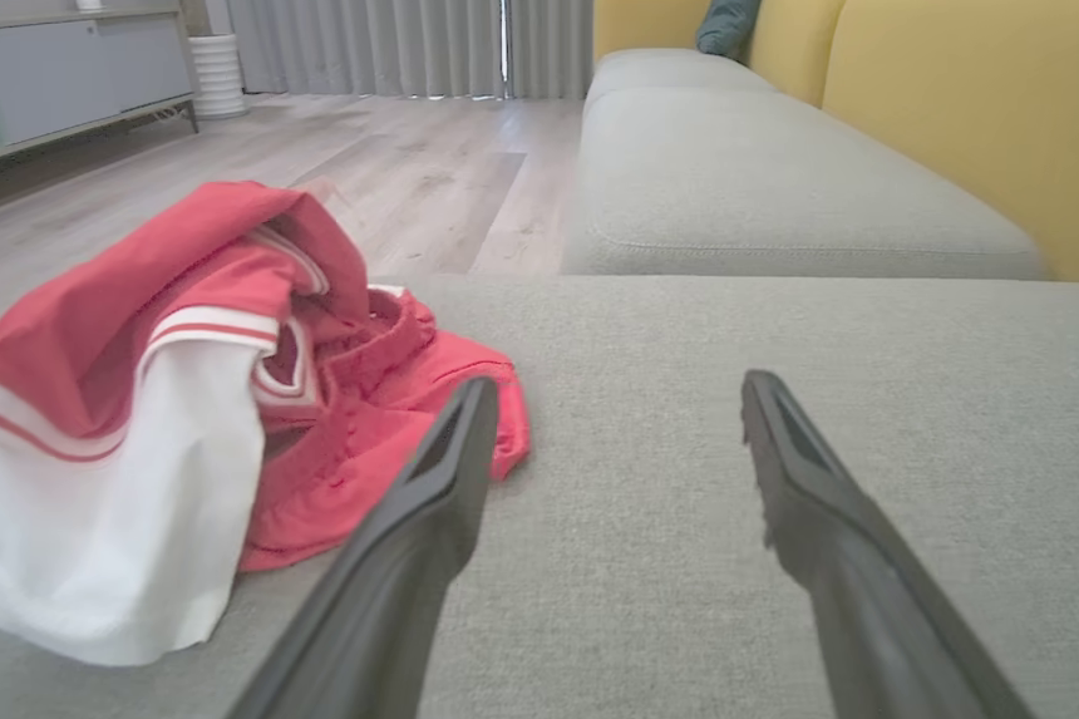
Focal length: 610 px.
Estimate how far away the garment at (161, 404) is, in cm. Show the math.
Real size ≈ 13.6 cm
Edge pixels: (85, 264), (251, 569)
Size in the image = √((251 - 85)² + (569 - 264)²) = 347 px
Distance from the camera = focal length × real size / size in the image = 610 × 13.6 / 347 = 23.9 cm
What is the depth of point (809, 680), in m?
0.205
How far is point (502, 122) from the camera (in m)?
2.993
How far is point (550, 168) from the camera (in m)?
2.241
